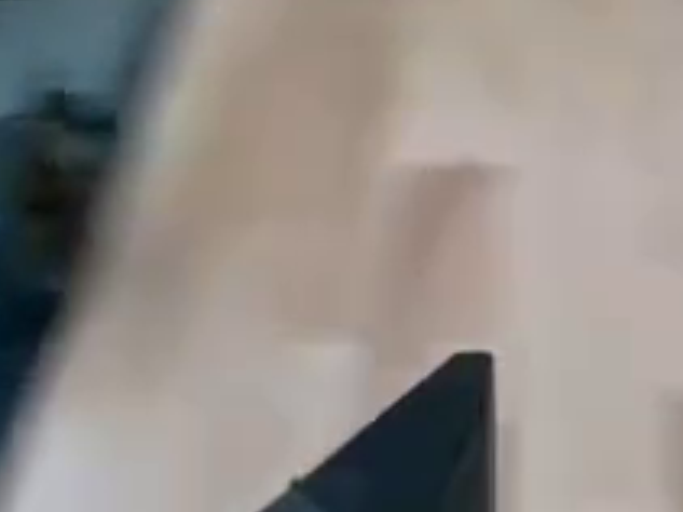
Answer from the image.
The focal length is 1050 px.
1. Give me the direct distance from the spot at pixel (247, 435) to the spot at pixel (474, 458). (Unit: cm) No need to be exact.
23
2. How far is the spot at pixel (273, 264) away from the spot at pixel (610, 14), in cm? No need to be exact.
17
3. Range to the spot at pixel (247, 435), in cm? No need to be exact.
30
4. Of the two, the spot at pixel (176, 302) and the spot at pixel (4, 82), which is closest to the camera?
spot at pixel (176, 302)
